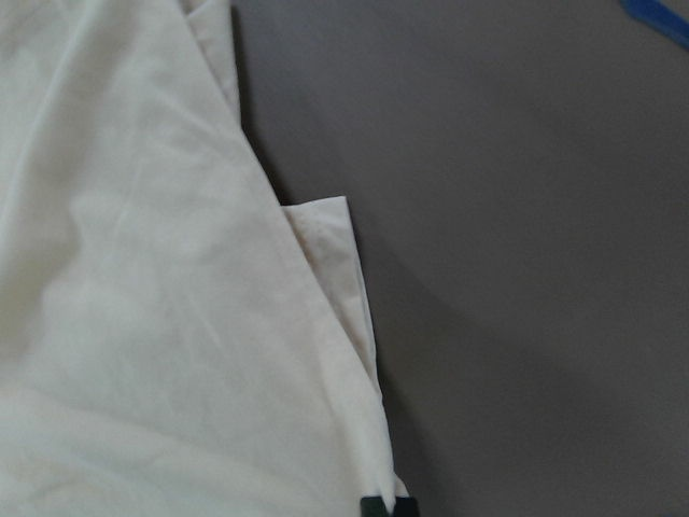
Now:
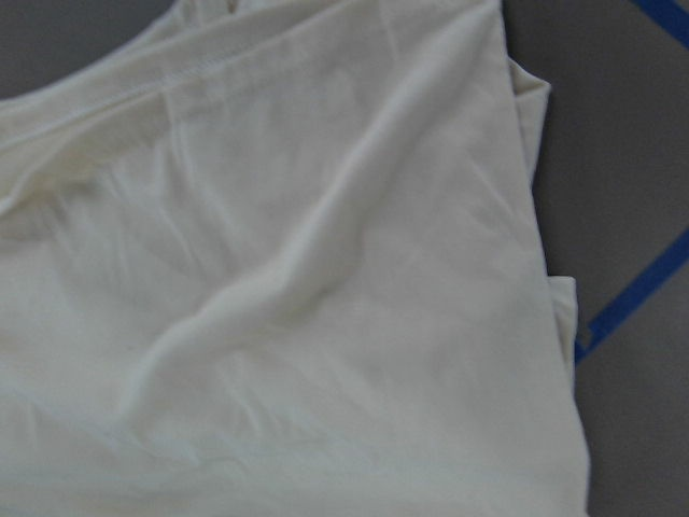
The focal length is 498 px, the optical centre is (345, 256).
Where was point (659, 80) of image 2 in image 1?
out of view
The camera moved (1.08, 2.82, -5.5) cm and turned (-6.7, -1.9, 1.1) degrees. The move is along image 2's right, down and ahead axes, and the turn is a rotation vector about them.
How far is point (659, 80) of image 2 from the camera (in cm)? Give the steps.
Same point in image 1: out of view, so can't triangulate
Depth by eye ≈ 21.1 cm
